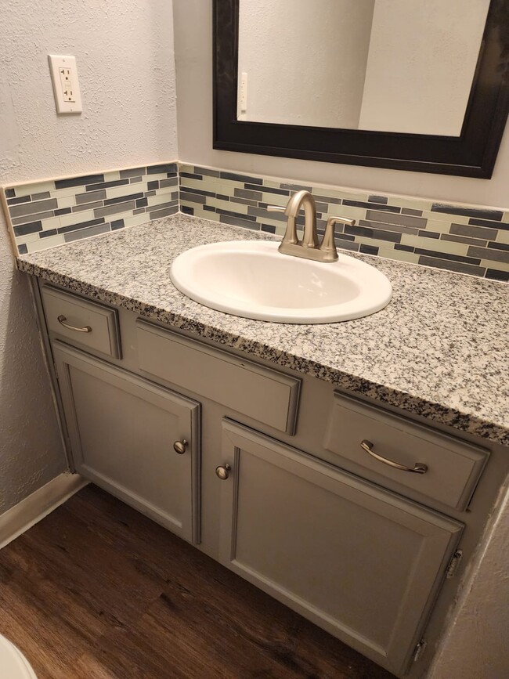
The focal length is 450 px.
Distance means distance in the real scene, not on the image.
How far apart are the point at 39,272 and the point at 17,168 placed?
0.78ft

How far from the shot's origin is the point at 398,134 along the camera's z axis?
1.01 metres

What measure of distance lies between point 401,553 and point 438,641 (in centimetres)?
18

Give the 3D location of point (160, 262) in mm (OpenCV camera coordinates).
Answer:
(-227, -184, 1070)

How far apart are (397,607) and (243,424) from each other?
1.47ft

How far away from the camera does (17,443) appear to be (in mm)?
1244

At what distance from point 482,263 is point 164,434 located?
838 millimetres

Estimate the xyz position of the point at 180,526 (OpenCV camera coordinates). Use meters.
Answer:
(-0.19, 0.48, 1.15)

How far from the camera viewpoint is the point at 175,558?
50.8 inches

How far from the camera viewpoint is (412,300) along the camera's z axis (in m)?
0.94

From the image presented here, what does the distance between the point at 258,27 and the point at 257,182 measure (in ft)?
1.20

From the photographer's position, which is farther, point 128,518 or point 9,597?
point 128,518

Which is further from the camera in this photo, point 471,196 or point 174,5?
point 174,5

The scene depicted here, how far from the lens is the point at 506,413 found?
0.61 m

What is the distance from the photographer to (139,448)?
113 centimetres

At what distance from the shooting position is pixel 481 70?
2.93 feet

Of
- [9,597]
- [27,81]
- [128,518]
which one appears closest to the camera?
[27,81]

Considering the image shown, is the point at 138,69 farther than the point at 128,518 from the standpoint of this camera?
No

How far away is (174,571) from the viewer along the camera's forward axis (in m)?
1.25

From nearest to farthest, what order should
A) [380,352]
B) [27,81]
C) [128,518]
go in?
[380,352] → [27,81] → [128,518]

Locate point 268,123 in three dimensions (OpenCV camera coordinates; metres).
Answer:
(0.04, -0.57, 1.17)

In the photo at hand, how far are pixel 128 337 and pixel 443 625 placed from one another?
2.70ft

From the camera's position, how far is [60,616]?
1.13 m
